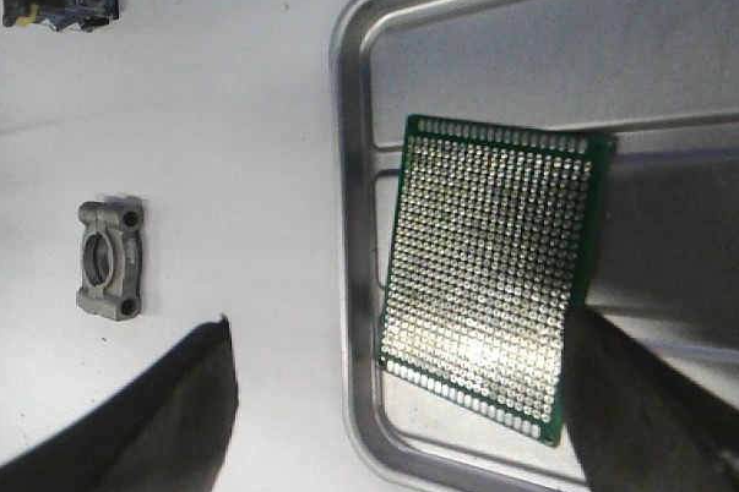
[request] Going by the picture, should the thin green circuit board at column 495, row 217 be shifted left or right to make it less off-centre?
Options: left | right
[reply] left
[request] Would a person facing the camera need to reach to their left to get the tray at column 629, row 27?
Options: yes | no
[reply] yes
